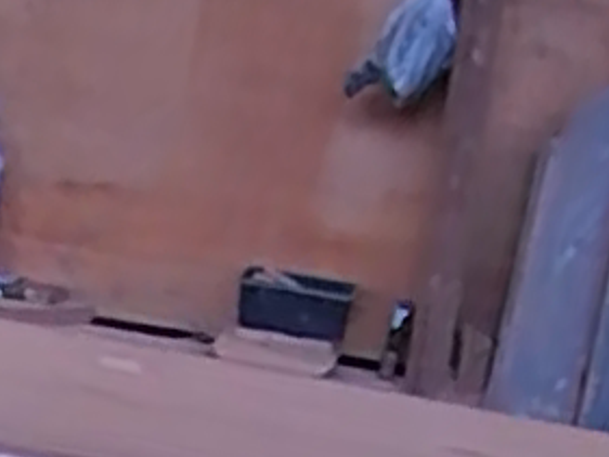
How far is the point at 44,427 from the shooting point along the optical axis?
107.3cm

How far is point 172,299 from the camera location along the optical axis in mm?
1635

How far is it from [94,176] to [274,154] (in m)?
0.218

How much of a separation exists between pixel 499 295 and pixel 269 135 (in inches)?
12.76

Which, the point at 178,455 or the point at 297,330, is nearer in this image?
the point at 178,455

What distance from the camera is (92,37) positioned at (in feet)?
5.271

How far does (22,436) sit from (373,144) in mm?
630

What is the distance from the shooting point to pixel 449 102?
150.9 cm

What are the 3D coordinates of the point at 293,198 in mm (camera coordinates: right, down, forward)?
(-13, -36, 1604)

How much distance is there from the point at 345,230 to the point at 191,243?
0.610 ft

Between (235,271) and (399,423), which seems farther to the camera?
(235,271)

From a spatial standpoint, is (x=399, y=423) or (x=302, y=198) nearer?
(x=399, y=423)

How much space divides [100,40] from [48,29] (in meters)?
0.063

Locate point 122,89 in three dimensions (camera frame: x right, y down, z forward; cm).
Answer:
(-21.5, -16.4, 161.4)

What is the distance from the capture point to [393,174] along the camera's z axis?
1557 millimetres

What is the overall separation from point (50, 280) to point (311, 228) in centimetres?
31.8

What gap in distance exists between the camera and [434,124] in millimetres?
1516

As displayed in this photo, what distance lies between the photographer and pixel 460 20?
4.850 ft

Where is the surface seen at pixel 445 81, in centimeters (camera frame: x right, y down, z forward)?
(15.6, -16.3, 150.2)

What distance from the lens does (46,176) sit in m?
1.625

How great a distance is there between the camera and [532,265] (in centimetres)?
152.8
